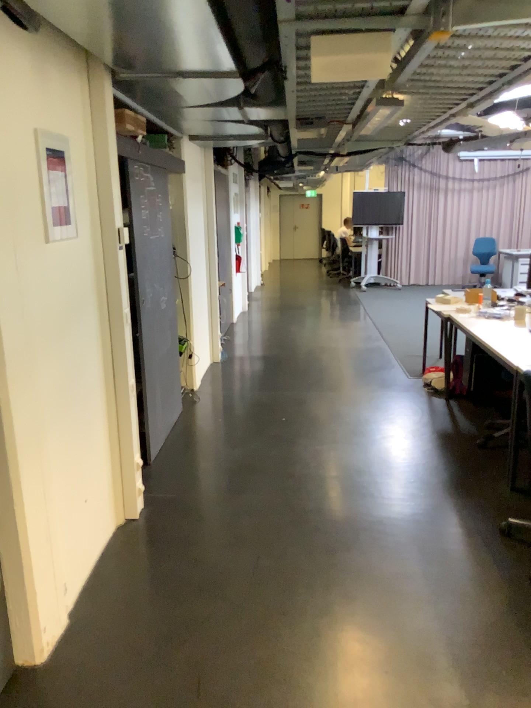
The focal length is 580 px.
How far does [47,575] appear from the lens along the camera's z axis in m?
2.15

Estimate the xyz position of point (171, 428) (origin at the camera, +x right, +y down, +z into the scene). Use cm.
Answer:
(-67, 60, 423)

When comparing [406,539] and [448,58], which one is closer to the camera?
[448,58]

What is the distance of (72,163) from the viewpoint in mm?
2412

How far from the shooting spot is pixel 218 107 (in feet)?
11.1

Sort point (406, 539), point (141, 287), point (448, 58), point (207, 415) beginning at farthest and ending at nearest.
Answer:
1. point (207, 415)
2. point (141, 287)
3. point (406, 539)
4. point (448, 58)

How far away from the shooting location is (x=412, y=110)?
134 inches

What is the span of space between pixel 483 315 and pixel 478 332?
2.30 feet

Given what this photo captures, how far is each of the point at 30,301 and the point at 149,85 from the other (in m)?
1.42

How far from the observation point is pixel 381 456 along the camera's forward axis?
3.80 m

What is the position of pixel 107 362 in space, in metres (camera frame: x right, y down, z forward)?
(-0.77, 0.08, 2.86)

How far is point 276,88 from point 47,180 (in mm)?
1366

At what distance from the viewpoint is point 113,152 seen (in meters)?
2.76

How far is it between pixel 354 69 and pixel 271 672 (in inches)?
81.0

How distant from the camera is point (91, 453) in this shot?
2.65 meters

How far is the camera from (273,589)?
2502 mm

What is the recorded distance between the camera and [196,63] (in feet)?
8.28

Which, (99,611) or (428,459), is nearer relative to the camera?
(99,611)

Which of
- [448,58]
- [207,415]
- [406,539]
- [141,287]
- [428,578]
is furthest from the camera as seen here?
[207,415]

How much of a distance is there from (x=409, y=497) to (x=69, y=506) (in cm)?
184

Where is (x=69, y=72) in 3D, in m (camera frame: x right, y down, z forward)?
(-0.80, -1.13, 2.39)

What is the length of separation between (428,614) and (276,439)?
192 centimetres

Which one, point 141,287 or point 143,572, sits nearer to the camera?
point 143,572
